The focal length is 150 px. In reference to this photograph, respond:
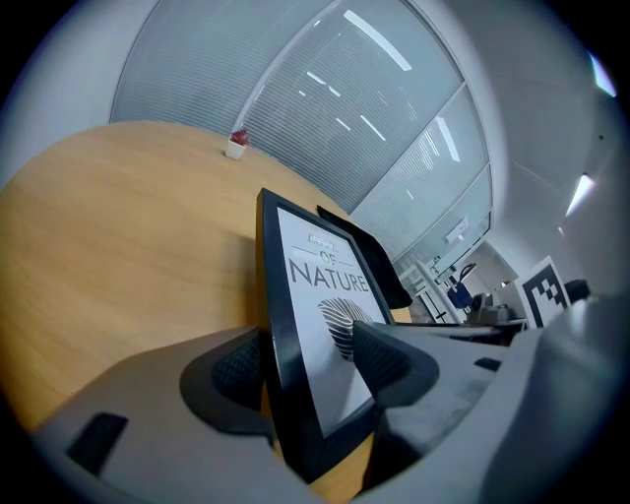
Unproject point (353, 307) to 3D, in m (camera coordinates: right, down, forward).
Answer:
(0.036, 0.051, 0.129)

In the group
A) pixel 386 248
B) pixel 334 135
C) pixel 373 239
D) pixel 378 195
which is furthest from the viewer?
pixel 386 248

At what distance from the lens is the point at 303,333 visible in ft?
0.320

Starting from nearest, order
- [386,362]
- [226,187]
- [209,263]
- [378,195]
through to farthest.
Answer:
[386,362] < [209,263] < [226,187] < [378,195]

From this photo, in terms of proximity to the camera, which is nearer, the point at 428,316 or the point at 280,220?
the point at 280,220

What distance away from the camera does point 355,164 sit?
41.34 inches

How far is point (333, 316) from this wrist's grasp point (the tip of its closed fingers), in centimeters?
1.1

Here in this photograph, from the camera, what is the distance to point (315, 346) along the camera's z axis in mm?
97

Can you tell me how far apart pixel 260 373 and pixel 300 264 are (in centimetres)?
9.0

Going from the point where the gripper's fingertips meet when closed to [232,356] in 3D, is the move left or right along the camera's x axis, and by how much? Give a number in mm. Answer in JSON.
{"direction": "left", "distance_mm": 50}

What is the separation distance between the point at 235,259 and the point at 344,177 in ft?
3.871

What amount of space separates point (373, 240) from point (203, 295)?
46.6 centimetres

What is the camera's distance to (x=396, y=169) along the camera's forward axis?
1118 mm

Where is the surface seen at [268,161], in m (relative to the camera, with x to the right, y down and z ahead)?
(-0.195, -0.385, 0.563)

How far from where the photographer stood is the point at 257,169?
1.346 feet

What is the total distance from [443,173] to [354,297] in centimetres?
191.1

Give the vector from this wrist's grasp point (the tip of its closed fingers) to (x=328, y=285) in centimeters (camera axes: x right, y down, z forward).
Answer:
(0.5, -2.3, 2.2)

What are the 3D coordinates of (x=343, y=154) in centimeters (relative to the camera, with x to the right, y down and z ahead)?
(21.4, -72.9, 97.7)

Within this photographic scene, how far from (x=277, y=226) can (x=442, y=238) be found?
2710 millimetres

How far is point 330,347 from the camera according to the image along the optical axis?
0.102 metres

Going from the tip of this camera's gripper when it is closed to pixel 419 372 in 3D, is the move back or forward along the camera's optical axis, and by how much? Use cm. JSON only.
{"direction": "back", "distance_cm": 6.2}

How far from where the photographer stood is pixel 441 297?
1.092 metres

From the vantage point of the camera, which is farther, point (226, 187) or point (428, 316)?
point (428, 316)

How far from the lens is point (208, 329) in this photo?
0.293 feet

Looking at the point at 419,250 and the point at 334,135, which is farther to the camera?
the point at 419,250

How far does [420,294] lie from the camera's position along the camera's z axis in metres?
3.030

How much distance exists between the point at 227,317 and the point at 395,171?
59.01 inches
